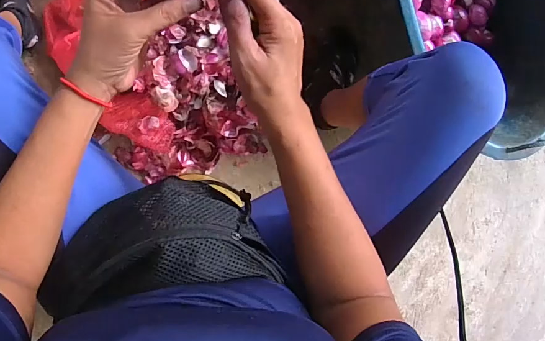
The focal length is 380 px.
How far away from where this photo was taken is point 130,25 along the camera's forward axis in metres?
0.263

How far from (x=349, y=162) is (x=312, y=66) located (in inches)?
15.62

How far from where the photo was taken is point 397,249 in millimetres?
410

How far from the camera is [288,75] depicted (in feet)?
0.991

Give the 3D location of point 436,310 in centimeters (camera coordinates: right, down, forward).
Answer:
(49.9, 39.0, 99.2)

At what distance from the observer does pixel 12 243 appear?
26.7cm

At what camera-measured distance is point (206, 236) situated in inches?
12.45

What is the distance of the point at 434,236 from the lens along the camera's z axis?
94.8 centimetres

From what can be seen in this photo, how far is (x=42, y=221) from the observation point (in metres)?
0.289

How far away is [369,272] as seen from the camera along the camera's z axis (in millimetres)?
352

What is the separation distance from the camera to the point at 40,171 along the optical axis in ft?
0.901

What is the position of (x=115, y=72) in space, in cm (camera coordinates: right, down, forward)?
(-12.4, -8.0, 28.1)

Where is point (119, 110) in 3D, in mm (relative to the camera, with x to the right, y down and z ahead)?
(-282, -113, 666)
